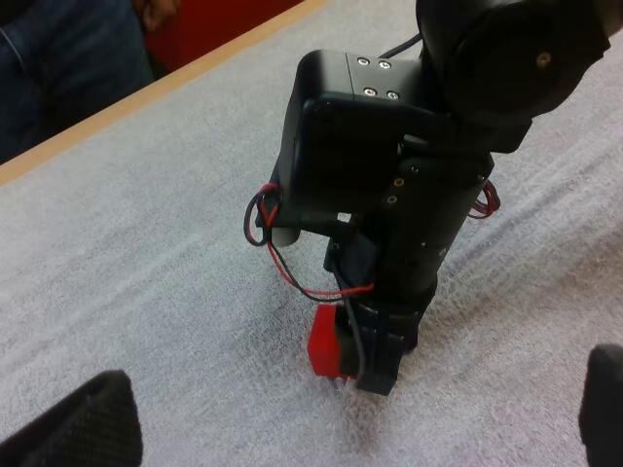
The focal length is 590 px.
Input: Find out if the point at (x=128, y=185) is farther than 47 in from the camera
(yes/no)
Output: no
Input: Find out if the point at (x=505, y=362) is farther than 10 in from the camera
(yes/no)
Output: yes
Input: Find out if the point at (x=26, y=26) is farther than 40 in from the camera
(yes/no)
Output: no
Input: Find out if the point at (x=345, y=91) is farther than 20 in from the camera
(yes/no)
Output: no
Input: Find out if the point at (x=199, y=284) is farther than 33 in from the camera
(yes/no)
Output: no
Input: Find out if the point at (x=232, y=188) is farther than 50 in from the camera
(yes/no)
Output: no
